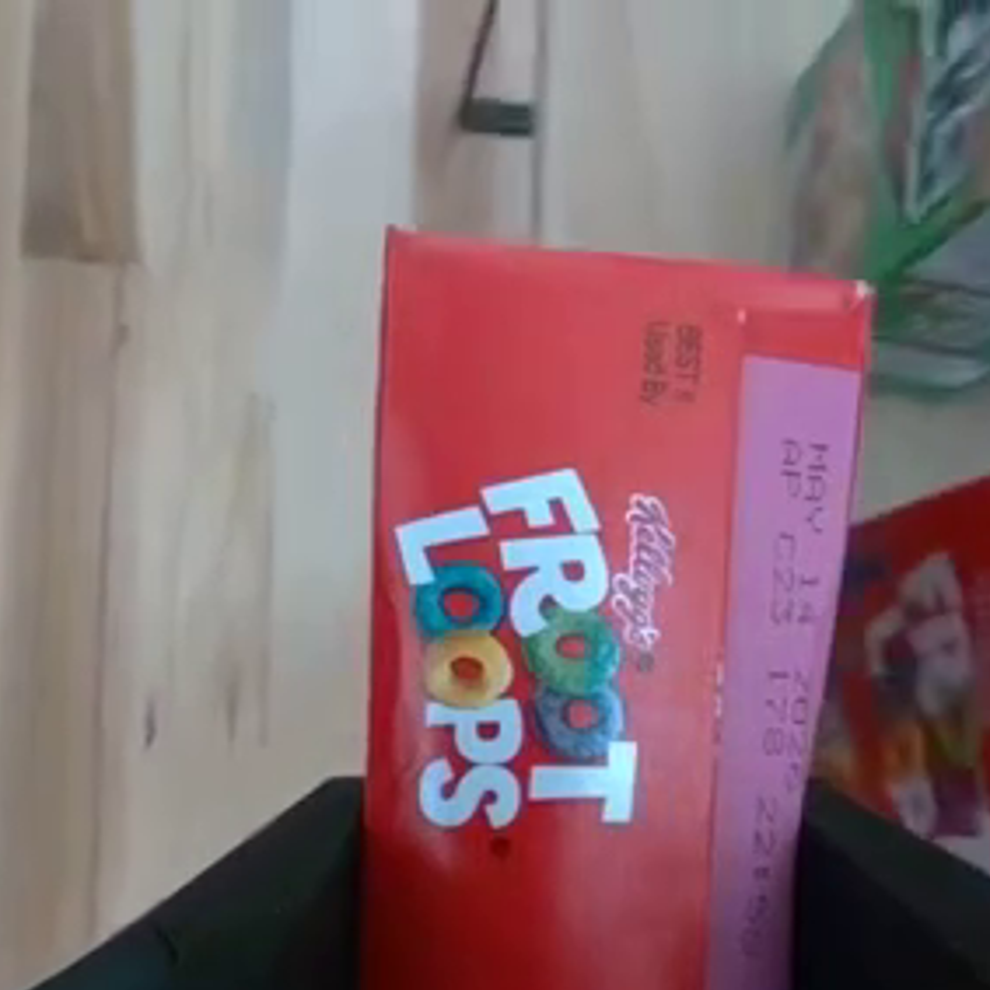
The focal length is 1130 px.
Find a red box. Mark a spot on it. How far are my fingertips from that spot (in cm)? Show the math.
Where the fingertips would meet: at (560, 833), depth ≈ 10.9 cm
Red box: at (620, 390), depth ≈ 9.0 cm
Forward = object depth − fingertip depth = 9.0 − 10.9 = -1.9 cm
Right of the fingertips ≈ 0.3 cm
Down from the fingertips ≈ -3.9 cm
Total distance = √(forward² + right² + down²) = √((-1.9)² + 0.3² + (-3.9)²) = 4.3 cm
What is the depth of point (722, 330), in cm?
9.0
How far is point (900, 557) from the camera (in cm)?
15.4
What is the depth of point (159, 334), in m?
0.386
